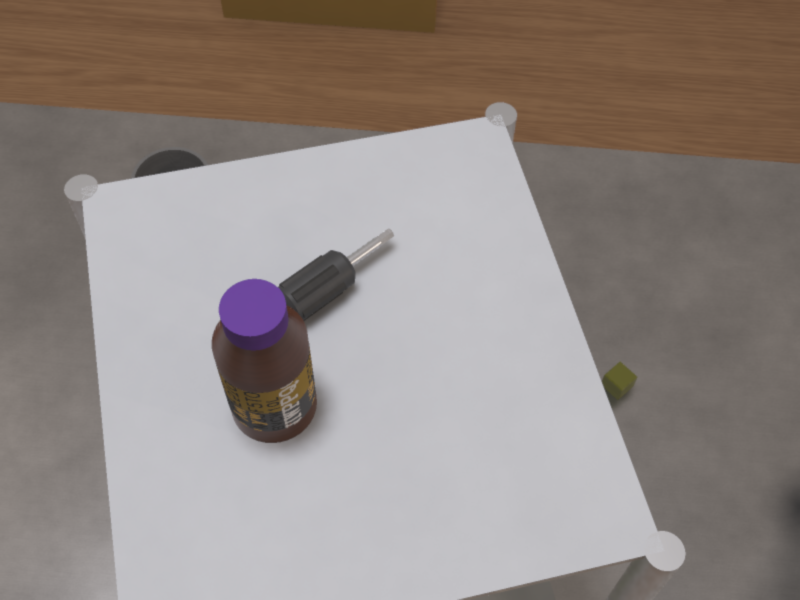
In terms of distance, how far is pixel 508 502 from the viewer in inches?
20.14

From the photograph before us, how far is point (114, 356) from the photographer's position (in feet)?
1.813

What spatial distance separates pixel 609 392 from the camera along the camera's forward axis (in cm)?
85.4

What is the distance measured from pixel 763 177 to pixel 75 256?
0.650 meters

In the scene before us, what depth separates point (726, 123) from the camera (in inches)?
83.91

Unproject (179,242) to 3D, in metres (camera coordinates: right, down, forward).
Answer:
(-0.128, -0.033, 0.592)

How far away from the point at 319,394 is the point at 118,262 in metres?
0.145

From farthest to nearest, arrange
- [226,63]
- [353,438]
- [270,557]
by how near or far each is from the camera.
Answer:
1. [226,63]
2. [353,438]
3. [270,557]

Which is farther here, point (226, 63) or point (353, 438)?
point (226, 63)

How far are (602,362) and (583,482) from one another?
1.194 feet

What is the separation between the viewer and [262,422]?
0.505 m

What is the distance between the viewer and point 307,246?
1.940 feet

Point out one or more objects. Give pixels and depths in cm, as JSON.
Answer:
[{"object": "bottle", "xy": [264, 362], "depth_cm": 46.2}]

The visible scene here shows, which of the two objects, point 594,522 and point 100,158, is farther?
point 100,158

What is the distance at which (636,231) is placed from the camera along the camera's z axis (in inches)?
37.07

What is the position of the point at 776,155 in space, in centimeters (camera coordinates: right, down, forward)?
(77.3, -29.7, 208.8)

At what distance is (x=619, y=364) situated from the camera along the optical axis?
847 millimetres

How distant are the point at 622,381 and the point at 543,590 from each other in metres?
0.185
